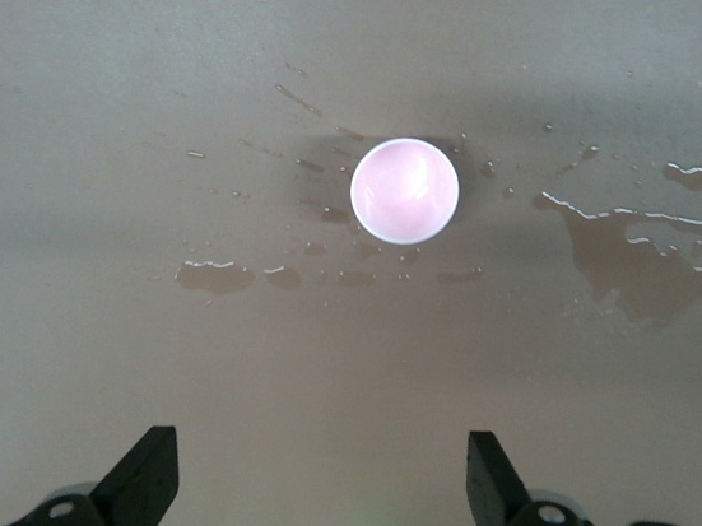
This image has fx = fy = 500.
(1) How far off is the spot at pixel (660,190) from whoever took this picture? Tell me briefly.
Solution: About 0.437 m.
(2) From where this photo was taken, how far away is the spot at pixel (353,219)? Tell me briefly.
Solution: The camera is 0.450 m from the spot at pixel (353,219).
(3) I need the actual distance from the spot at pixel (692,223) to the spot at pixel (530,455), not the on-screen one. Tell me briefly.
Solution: Estimated: 0.296 m.
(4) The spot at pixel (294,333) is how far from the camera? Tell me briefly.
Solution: 0.495 m, roughly.
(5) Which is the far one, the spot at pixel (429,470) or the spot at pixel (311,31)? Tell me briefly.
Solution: It would be the spot at pixel (429,470).
